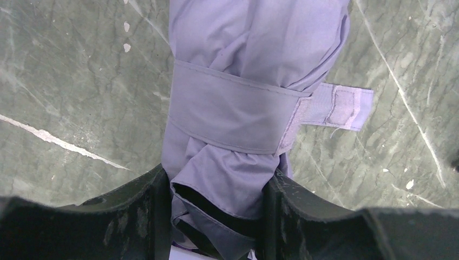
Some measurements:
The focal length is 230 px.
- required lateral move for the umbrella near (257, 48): Right.
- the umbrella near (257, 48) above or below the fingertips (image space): Above.
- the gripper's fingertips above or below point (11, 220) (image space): Above.
